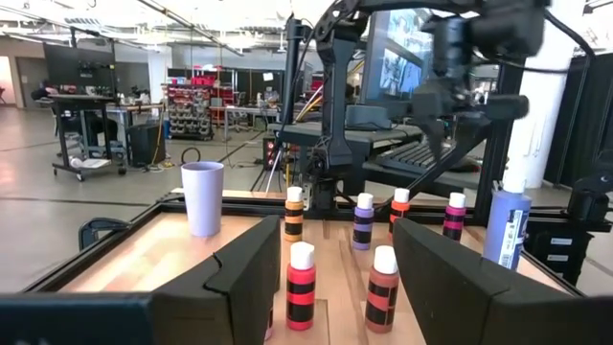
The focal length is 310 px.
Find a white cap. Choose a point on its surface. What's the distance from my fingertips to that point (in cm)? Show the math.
Where the fingertips would meet: at (338, 229), depth: about 11.0 cm
White cap: at (386, 266), depth: about 34.4 cm
Forward = object depth - fingertip depth = 34.4 - 11.0 = 23.4 cm
Right of the fingertips: about 7.6 cm
Down from the fingertips: about 8.3 cm
Total distance = sqrt(forward^2 + right^2 + down^2) = sqrt(23.4^2 + 7.6^2 + 8.3^2) = 26.0 cm
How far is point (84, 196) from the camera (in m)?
3.081
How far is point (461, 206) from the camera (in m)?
0.573
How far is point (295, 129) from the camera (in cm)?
114.0
